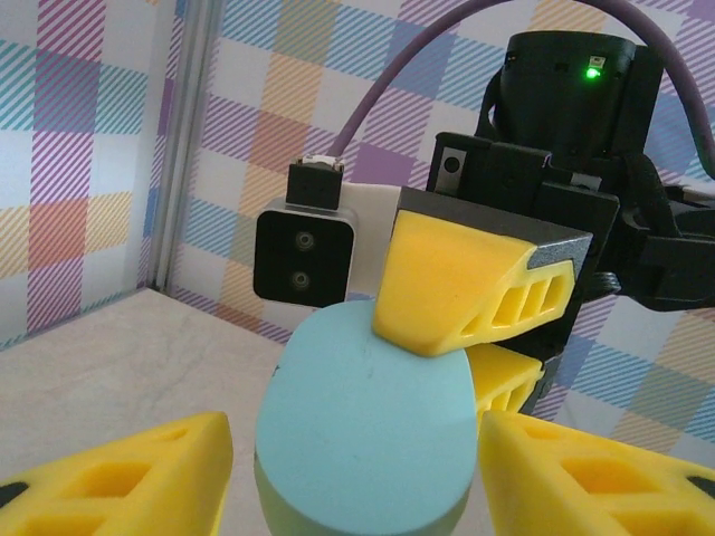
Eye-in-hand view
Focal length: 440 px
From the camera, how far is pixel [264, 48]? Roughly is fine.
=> 68 centimeters.
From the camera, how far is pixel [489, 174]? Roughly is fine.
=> 15 centimeters.
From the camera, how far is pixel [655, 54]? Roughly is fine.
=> 20 centimeters.
